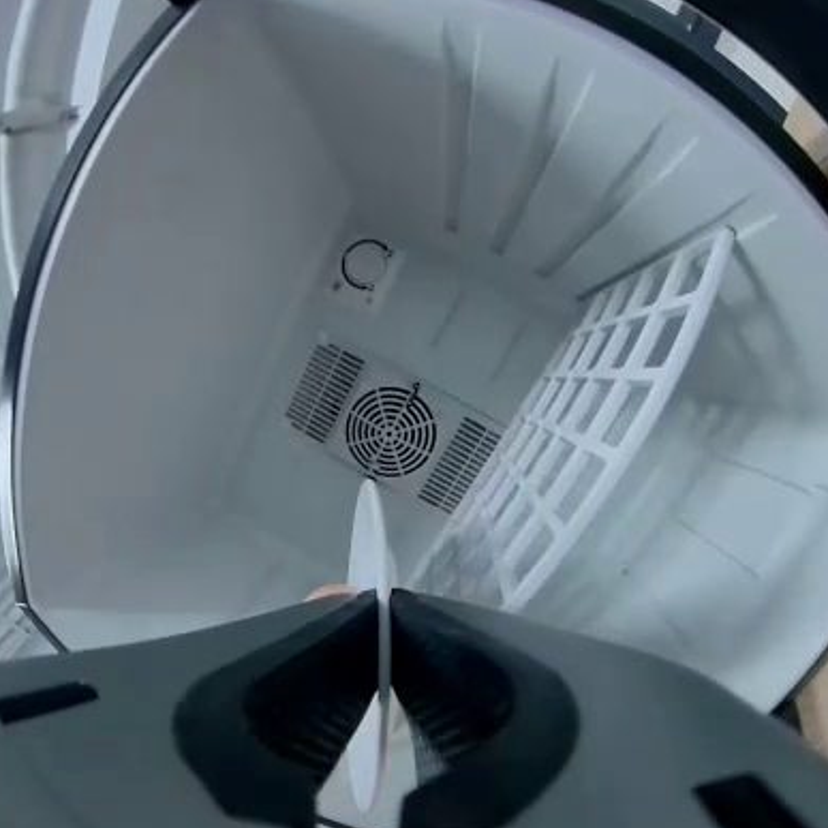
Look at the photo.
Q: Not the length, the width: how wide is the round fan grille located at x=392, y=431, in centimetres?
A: I'd estimate 7.8 centimetres.
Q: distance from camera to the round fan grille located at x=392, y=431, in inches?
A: 10.9 inches or so.
